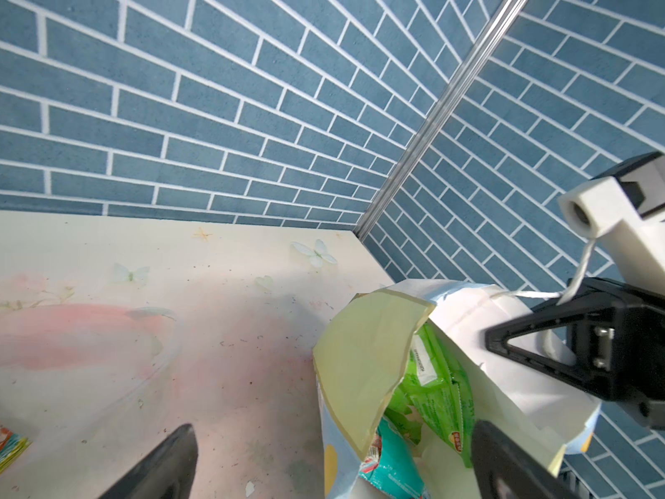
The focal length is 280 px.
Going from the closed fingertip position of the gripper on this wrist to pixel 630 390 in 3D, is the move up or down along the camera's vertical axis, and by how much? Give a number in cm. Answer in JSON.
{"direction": "down", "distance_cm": 2.3}

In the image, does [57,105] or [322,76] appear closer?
[57,105]

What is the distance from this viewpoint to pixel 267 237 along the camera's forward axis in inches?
23.53

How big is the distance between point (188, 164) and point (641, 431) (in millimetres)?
924

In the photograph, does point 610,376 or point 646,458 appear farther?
point 646,458

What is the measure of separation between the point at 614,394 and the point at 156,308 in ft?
1.477

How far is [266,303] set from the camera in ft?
1.516

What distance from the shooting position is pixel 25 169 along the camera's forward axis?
1.145 ft

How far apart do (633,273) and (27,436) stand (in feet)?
1.543

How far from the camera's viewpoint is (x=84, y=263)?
351 millimetres

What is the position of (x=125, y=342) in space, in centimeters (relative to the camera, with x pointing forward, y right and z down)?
(31.0, -23.5, 9.8)

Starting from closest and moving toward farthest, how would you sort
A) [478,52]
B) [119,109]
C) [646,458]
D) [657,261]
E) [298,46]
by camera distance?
1. [657,261]
2. [119,109]
3. [298,46]
4. [646,458]
5. [478,52]

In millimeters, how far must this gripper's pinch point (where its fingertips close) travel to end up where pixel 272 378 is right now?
311

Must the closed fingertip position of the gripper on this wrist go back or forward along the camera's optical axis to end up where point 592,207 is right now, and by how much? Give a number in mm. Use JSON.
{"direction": "forward", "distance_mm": 87}

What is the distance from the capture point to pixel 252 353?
0.381 m

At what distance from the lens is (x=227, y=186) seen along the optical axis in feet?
1.737

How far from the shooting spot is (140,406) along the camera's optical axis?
0.272 meters

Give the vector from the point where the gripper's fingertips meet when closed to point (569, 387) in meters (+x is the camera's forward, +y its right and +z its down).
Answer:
(0.102, 0.170, 0.033)

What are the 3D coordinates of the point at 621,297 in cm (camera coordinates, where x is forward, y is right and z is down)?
(17.5, 18.3, 2.9)

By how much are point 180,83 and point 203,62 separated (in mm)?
40

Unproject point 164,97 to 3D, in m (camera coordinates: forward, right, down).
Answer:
(0.389, -0.224, -0.186)

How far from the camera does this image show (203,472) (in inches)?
10.14

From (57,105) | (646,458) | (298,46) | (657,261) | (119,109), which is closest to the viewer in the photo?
(657,261)

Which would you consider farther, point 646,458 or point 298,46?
point 646,458

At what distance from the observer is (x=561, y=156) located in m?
0.590

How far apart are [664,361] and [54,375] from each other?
46.6 centimetres

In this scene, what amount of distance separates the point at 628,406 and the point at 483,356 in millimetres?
82
